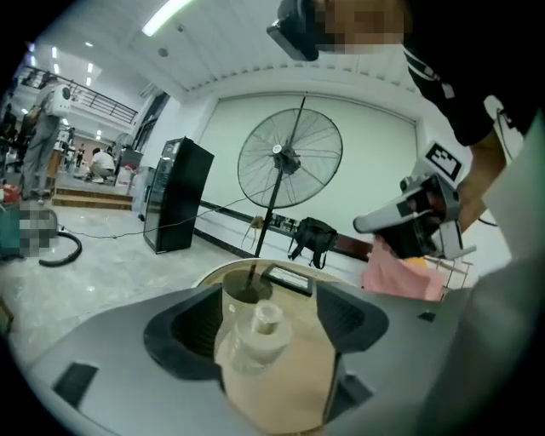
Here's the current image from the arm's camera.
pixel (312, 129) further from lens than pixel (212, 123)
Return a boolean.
false
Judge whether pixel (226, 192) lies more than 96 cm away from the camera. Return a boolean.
true
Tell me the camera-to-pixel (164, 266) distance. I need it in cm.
83.1 cm
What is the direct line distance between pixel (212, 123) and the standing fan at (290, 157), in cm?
225.6 cm
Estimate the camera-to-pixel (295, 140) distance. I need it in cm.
84.5 cm
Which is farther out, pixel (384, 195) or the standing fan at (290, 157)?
pixel (384, 195)
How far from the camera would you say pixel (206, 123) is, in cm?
202.1 cm
